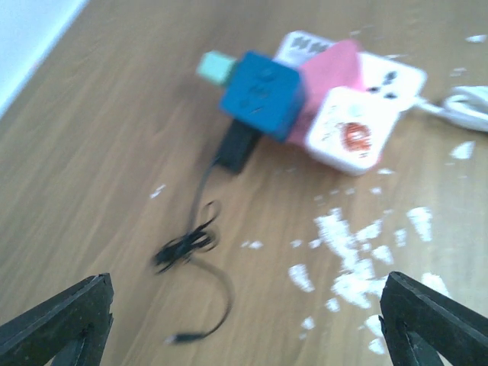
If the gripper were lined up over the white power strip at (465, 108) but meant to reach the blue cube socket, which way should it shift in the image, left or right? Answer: Left.
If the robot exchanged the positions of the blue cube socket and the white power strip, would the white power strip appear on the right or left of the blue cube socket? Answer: Left.
